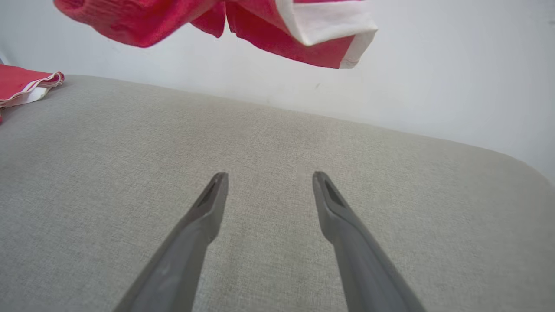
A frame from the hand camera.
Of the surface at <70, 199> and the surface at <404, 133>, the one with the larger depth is the surface at <404, 133>.
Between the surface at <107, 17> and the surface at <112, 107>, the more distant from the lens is the surface at <112, 107>.
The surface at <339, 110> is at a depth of 20.6 inches.
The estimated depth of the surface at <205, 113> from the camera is 13.4 inches.
